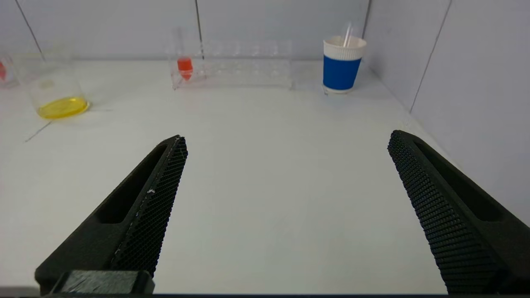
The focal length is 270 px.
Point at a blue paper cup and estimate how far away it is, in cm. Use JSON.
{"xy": [343, 57], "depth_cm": 46.9}
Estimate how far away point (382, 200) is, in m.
0.30
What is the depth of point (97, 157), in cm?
35.8
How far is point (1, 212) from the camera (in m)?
0.28
